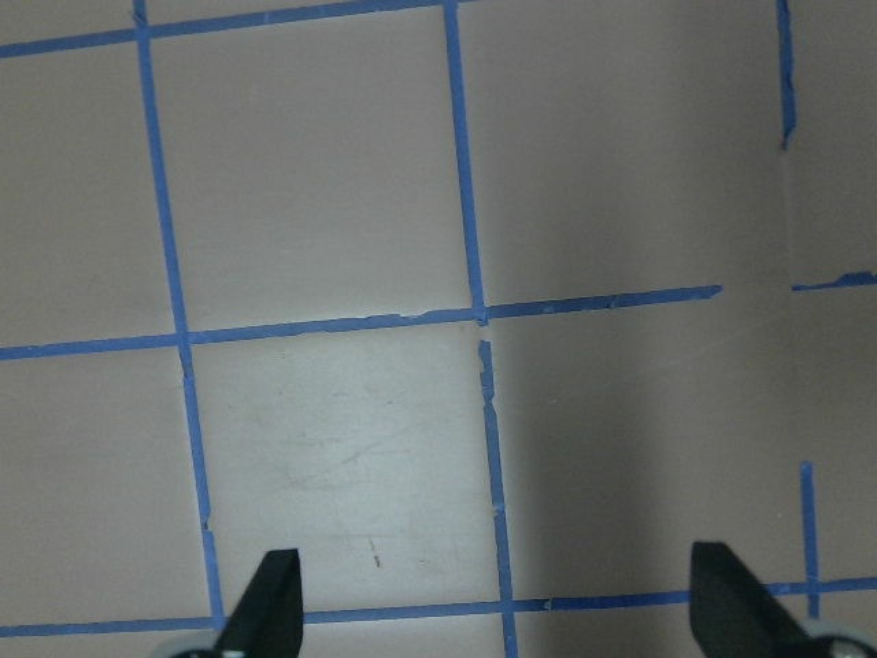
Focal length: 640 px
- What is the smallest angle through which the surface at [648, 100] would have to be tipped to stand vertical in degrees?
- approx. 90°
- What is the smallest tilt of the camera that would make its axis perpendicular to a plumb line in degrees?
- approx. 84°
